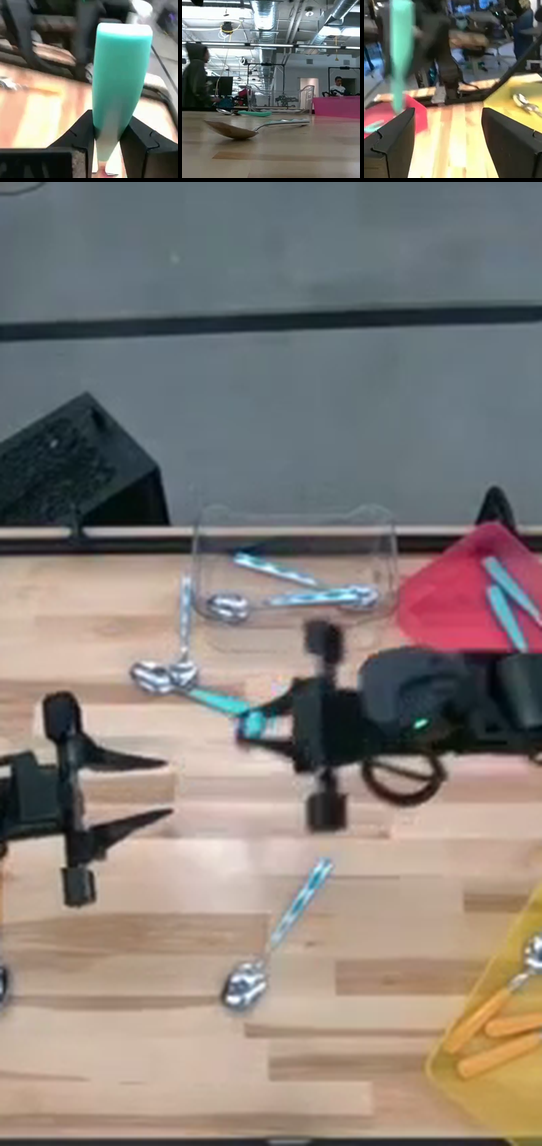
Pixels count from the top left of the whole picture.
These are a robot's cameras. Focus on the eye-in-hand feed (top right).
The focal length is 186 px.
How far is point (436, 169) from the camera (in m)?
0.438
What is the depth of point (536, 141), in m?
0.065
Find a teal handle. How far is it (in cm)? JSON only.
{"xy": [399, 51], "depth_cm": 16.1}
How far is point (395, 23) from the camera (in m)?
0.153
